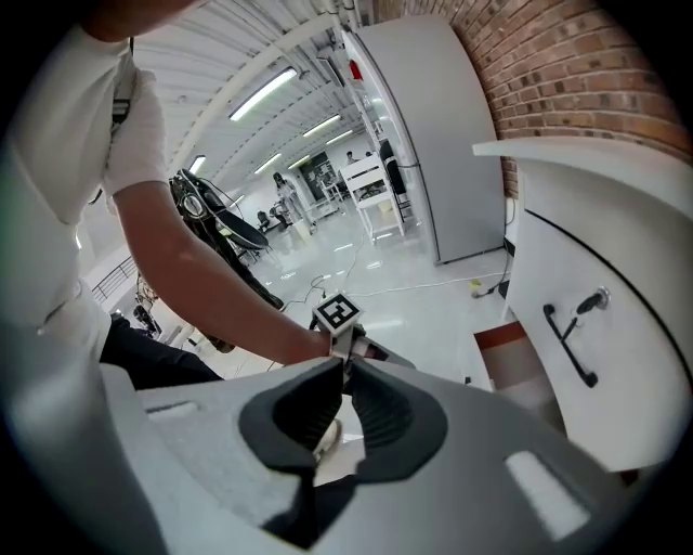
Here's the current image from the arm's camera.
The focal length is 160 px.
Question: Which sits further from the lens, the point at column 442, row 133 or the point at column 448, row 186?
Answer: point at column 448, row 186

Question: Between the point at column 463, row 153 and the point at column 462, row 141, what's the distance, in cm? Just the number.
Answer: 6.1

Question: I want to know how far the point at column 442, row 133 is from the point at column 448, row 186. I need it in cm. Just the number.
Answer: 27.6

